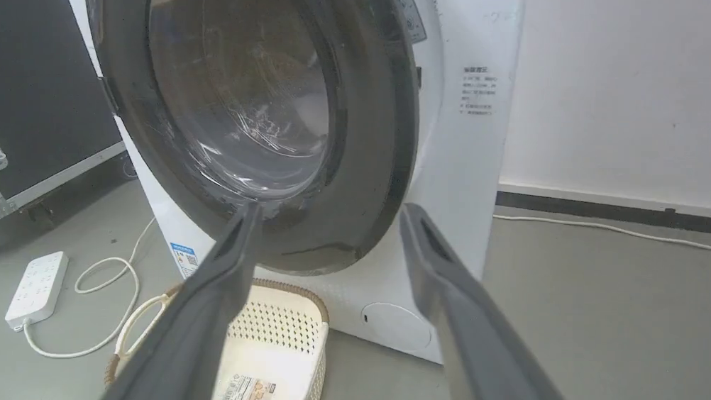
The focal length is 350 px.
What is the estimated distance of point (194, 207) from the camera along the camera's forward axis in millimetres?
540

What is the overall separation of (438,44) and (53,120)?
119.2 centimetres

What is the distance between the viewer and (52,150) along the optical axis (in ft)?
3.20

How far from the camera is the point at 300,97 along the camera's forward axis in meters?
0.45

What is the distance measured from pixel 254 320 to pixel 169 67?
447mm

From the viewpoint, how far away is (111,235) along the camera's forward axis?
3.290 feet

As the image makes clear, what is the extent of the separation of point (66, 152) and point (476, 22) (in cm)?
125.4

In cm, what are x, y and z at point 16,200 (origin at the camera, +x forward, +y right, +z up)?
(89.5, -98.6, -0.2)

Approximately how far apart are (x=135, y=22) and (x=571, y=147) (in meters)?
0.89

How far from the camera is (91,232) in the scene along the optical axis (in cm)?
101.7

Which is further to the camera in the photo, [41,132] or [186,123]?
[41,132]

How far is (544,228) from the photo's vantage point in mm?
898

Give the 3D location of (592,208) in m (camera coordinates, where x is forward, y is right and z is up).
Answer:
(0.888, 0.573, -0.021)

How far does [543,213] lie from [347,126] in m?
0.77

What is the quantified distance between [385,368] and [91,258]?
86.6 cm

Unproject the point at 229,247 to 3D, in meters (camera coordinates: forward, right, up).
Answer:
(0.090, -0.034, -0.013)

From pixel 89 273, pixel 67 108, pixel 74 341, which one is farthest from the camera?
pixel 67 108

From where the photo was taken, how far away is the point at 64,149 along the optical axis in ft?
3.30

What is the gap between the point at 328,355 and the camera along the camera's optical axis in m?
0.63

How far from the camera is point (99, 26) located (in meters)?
0.43

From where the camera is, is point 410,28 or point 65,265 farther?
point 65,265

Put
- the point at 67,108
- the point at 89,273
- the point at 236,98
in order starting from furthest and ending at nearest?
the point at 67,108
the point at 89,273
the point at 236,98

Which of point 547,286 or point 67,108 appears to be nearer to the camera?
point 547,286
